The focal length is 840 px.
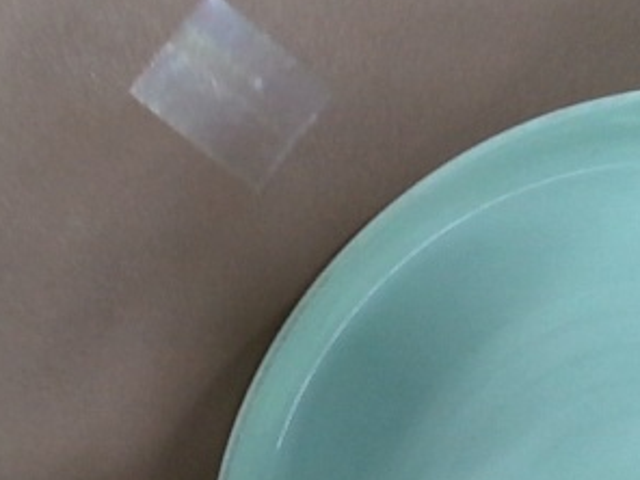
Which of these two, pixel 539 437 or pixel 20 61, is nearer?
pixel 20 61

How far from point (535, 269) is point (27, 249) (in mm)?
94

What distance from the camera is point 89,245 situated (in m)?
0.15

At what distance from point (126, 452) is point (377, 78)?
8.4cm

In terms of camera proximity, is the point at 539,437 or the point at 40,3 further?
the point at 539,437

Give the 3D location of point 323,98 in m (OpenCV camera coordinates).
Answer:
(0.000, -0.025, 0.152)

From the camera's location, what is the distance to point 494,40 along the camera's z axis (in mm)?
154

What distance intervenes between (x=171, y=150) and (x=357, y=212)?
0.04 m

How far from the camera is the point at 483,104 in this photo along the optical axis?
0.15 meters

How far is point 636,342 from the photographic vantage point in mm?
166

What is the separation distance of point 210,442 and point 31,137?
66 mm

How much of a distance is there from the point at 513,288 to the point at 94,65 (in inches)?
3.45

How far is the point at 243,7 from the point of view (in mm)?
150

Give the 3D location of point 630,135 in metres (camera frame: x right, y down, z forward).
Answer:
(0.056, -0.019, 0.155)

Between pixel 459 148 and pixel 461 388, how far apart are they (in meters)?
0.05

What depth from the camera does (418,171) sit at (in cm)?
15.7

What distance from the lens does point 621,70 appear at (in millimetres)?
157

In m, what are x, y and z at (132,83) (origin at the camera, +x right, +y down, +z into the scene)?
(-0.033, -0.028, 0.149)

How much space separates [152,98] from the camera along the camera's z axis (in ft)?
0.49

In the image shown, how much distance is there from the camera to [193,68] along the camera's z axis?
149mm
